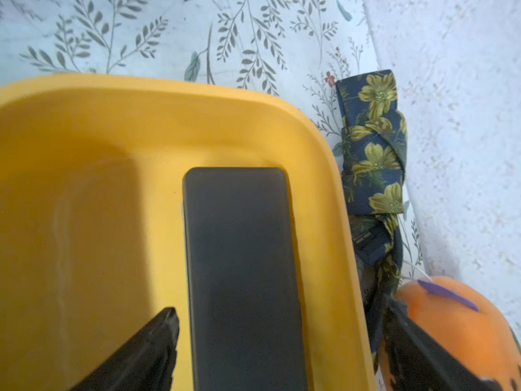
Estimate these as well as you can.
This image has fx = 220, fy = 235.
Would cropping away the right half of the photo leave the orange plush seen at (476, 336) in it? no
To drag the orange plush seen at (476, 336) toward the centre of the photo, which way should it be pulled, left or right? left
